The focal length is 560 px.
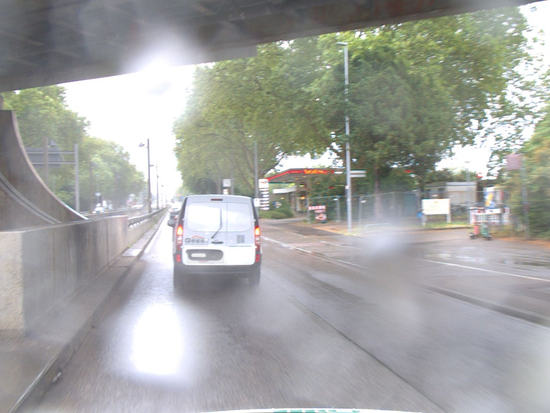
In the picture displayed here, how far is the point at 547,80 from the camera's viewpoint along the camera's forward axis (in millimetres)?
43421

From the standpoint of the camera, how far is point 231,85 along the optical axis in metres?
40.7

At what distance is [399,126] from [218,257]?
2078 centimetres

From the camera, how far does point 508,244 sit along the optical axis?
1872cm

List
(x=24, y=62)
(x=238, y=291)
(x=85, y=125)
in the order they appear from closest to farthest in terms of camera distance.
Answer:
(x=238, y=291) → (x=24, y=62) → (x=85, y=125)

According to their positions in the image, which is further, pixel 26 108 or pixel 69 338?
pixel 26 108

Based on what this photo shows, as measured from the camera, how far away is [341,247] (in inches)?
875

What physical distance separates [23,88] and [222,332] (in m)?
12.5

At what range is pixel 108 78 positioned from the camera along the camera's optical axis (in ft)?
55.6

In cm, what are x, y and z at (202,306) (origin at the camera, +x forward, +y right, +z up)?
(1011, -132, -172)

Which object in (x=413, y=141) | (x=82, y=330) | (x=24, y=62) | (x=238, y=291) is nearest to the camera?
(x=82, y=330)

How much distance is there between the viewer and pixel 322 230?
35.3 metres

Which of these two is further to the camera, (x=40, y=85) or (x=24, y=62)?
(x=40, y=85)

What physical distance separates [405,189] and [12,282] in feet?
157

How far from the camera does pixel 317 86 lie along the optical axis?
35.9m

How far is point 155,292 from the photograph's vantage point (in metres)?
10.2

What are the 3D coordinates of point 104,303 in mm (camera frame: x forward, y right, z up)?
(8541, -2603, -1402)

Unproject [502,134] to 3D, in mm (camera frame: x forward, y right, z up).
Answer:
(41886, 17341, 5258)

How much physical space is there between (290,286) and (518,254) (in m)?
8.11

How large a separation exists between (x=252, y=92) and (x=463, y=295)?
125 feet

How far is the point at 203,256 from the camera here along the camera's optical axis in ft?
33.6

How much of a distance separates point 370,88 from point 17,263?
25.6m

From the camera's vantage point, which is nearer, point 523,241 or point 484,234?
point 523,241
